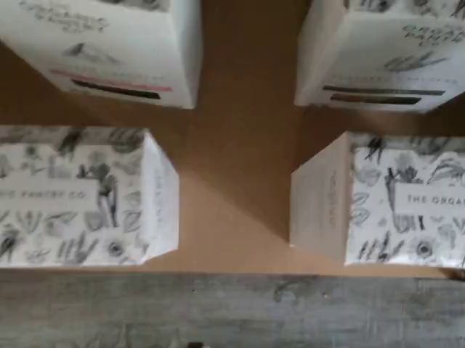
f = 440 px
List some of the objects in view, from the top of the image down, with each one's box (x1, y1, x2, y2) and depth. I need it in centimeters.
white patterned box: [295, 0, 465, 112], 27.7 cm
white patterned box: [0, 0, 203, 109], 26.8 cm
brown cardboard sheet: [0, 0, 465, 278], 38.9 cm
white patterned box: [0, 126, 179, 267], 19.8 cm
white patterned box: [291, 133, 465, 268], 20.4 cm

